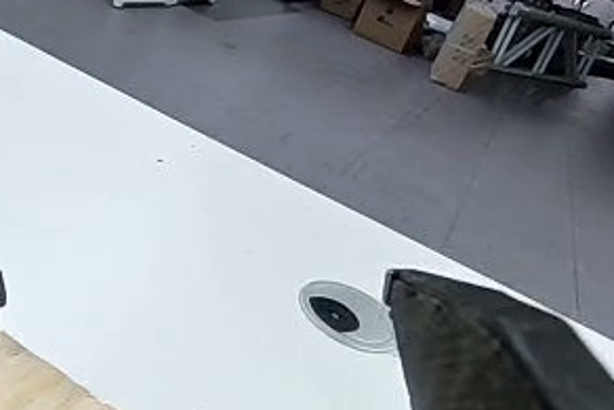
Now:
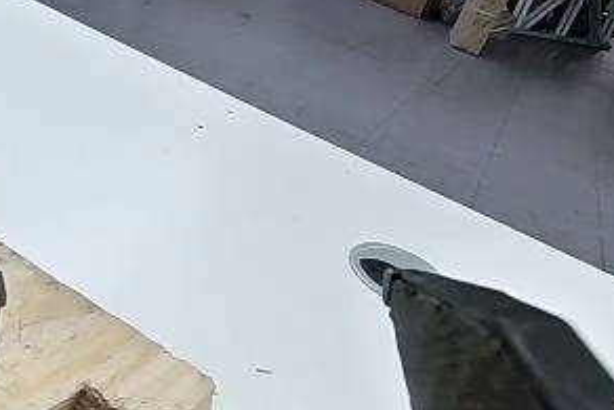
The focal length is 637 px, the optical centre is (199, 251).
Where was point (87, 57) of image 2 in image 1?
[50, 89]
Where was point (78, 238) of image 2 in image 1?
[20, 274]
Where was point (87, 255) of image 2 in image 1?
[27, 291]
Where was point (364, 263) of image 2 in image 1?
[314, 302]
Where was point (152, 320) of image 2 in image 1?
[88, 360]
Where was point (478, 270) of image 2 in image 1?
hidden
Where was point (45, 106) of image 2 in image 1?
[1, 137]
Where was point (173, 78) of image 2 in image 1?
[137, 111]
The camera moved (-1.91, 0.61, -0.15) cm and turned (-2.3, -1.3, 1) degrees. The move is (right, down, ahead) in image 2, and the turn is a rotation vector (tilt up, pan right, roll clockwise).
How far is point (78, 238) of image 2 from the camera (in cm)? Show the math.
In image 1: (20, 274)
Lens distortion: small
With the camera's turn undone = (20, 274) rotated by (2.3, 1.3, -1) degrees = (36, 251)
Parallax in x = 36 − 78 = -42 px
Pixels from centre = 36 − 199 = -163 px
Depth = (focal length × move right − pixels from centre × move ahead) / parallax = (637 × (-1.91) − (-163) × (-0.15)) / (-42) = (-1216.67 − 24.45) / (-42) = -1241.12 / (-42) = 29.6 cm
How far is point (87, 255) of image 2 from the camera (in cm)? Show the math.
In image 1: (27, 291)
Lens distortion: small
With the camera's turn undone = (27, 291) rotated by (2.3, 1.3, -1) degrees = (43, 268)
Parallax in x = 43 − 87 = -44 px
Pixels from centre = 43 − 199 = -156 px
Depth = (focal length × move right − pixels from centre × move ahead) / parallax = (637 × (-1.91) − (-156) × (-0.15)) / (-44) = (-1216.67 − 23.4) / (-44) = -1240.07 / (-44) = 28.2 cm
